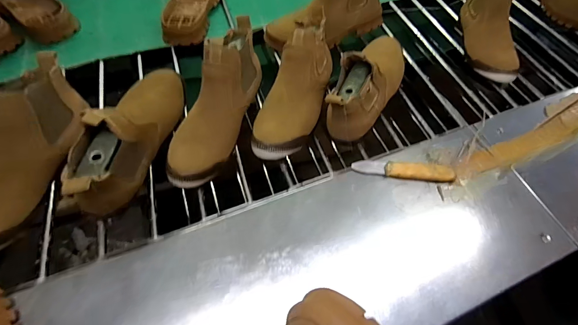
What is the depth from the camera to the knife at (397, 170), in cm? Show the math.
Edge pixels: (351, 165), (456, 174)
Real size across the line of sight ≈ 16.7 cm
Size in pixels = √((456 − 351)² + (174 − 165)²) = 105 px
Focal length ≈ 320 px
Distance = focal length × real size ÷ size in pixels = 320 × 16.7 ÷ 105 = 50.9 cm
